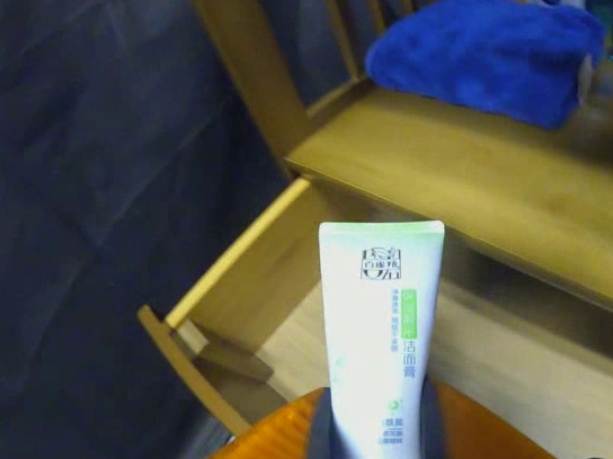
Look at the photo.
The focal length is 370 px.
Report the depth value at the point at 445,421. 8.9 centimetres, roughly.
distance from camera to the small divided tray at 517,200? I can't spot any small divided tray.
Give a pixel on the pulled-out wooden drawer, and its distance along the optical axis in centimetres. 547,386, 23.1 centimetres
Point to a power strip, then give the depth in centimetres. I don't see any power strip in this image.
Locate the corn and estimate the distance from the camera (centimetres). No corn in view, so I can't say.
